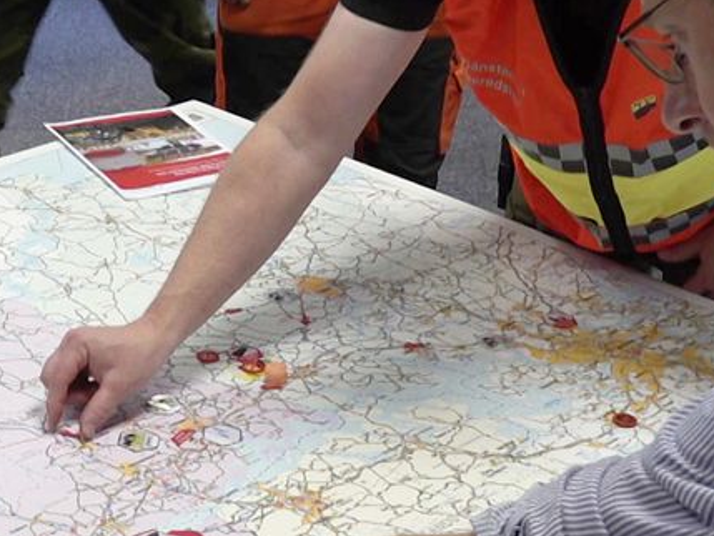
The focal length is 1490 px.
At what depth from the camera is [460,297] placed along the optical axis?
64.1 inches

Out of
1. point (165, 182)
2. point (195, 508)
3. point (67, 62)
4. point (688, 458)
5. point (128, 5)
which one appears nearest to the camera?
point (688, 458)

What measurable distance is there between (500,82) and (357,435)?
50 centimetres

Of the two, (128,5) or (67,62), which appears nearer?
(128,5)

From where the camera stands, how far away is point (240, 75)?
2.59 metres

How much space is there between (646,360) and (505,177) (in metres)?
0.63

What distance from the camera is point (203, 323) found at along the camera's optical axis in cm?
154

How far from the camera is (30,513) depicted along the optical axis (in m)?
1.23

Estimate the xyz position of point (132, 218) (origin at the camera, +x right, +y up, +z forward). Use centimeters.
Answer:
(-26, 6, 174)

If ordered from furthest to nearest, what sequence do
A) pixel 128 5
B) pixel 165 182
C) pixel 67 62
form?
1. pixel 67 62
2. pixel 128 5
3. pixel 165 182

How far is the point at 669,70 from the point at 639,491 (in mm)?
398

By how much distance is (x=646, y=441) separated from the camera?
1382mm

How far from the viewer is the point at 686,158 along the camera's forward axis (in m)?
1.63

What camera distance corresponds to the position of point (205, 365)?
1490 mm

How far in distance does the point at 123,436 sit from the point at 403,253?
472mm

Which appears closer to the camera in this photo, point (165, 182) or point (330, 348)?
point (330, 348)

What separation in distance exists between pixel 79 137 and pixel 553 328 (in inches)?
27.8

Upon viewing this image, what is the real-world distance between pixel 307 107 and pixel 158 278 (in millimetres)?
252

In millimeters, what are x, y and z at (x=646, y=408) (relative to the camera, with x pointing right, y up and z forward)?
(274, -133, 1446)

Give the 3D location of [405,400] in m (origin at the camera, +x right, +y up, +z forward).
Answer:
(0.05, -0.13, 1.43)

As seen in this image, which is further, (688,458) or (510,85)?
(510,85)

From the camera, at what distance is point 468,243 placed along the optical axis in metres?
1.74

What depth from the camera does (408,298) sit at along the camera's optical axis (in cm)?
162
